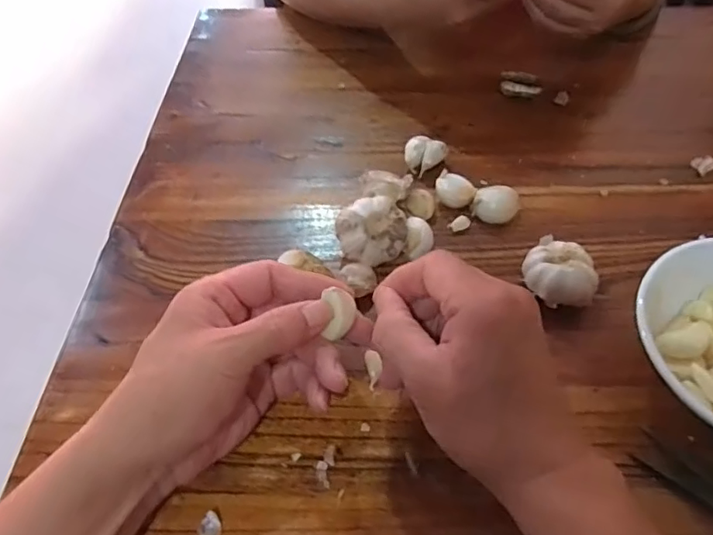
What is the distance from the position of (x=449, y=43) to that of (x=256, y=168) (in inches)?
10.34

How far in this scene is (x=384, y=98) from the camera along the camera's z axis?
556 millimetres

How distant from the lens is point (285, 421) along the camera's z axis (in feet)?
1.159

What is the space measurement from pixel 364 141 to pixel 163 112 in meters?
0.202

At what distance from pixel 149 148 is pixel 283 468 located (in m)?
0.328

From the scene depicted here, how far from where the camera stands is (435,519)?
1.030 ft

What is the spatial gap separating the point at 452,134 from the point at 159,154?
264 millimetres

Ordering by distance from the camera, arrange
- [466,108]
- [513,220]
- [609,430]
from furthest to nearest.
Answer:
[466,108], [513,220], [609,430]

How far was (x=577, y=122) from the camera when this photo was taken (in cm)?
52.7

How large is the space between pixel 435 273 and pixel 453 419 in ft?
0.244

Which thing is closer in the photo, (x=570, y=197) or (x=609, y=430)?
(x=609, y=430)

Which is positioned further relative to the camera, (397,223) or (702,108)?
(702,108)

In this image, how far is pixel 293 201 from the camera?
0.472 metres

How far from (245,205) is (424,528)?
0.923ft

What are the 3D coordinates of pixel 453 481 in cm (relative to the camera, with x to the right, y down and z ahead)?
(5.5, 12.1, 32.6)

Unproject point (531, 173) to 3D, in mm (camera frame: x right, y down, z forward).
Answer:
(147, -79, 484)

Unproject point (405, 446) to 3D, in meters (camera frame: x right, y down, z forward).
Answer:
(0.029, 0.106, 0.340)

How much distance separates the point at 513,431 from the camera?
0.258m

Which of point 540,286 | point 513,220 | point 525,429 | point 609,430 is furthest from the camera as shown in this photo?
point 513,220

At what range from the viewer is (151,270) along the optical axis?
0.427m

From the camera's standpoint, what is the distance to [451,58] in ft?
1.954

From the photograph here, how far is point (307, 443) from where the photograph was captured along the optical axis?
0.344 meters
